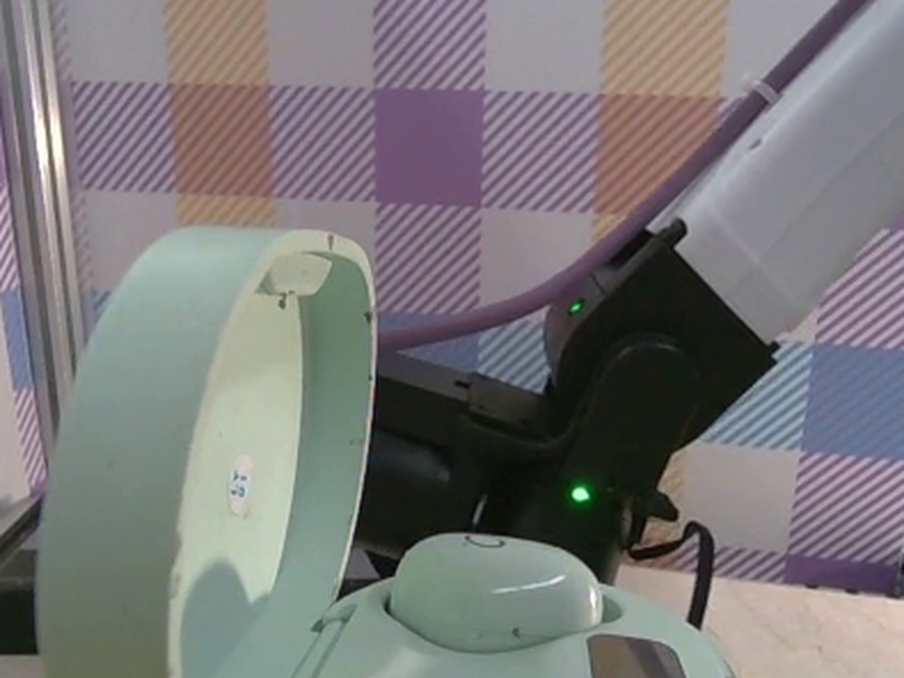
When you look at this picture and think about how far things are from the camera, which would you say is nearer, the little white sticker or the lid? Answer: lid
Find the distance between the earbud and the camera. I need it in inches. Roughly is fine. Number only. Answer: 3
